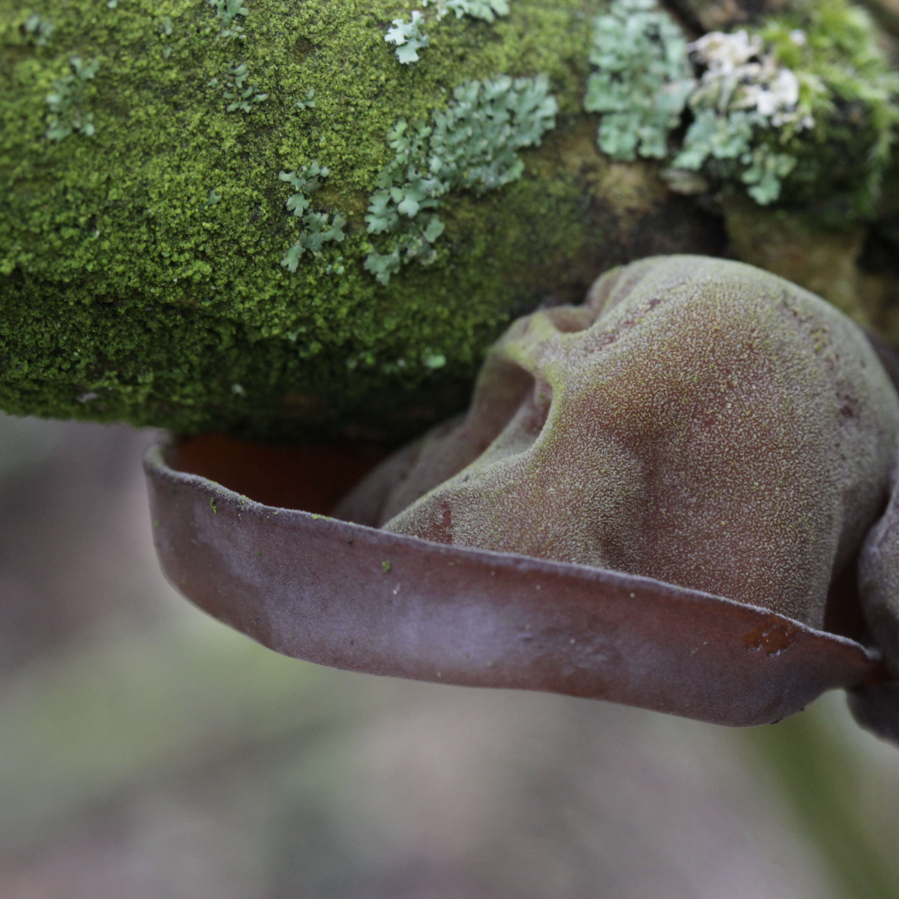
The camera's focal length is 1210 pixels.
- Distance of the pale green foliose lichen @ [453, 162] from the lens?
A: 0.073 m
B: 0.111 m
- A: 0.073 m
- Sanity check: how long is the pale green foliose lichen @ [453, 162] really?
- 0.016 m
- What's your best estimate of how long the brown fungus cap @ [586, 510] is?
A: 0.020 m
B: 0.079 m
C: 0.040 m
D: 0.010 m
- C: 0.040 m
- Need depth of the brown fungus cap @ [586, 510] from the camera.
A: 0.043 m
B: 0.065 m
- B: 0.065 m
